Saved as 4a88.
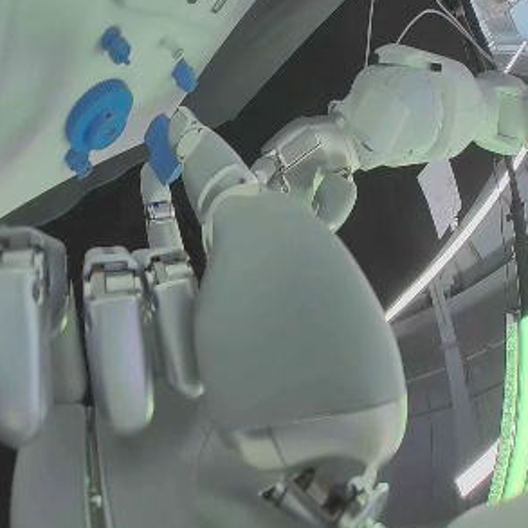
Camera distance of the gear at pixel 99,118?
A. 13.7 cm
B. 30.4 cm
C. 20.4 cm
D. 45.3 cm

A. 13.7 cm

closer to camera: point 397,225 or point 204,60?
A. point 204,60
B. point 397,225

A. point 204,60

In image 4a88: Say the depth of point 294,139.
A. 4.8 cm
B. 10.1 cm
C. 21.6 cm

C. 21.6 cm

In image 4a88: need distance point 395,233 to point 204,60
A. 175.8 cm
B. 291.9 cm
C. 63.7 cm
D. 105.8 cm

D. 105.8 cm

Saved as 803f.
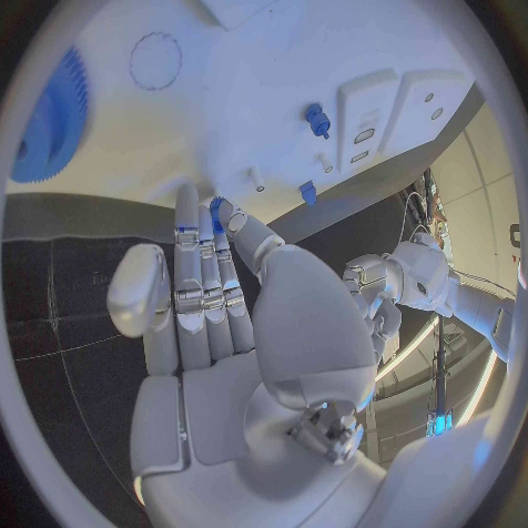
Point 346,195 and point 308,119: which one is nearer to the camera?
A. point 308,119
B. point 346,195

A. point 308,119

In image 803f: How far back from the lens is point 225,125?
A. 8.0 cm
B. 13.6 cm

A. 8.0 cm

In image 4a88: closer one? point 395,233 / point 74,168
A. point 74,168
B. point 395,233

A. point 74,168

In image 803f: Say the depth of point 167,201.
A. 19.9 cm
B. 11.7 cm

B. 11.7 cm

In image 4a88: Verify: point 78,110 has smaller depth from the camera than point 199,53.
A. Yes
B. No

A. Yes

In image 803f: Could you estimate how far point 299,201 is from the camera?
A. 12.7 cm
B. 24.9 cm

B. 24.9 cm

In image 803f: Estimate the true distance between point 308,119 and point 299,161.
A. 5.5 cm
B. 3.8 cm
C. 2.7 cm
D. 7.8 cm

A. 5.5 cm

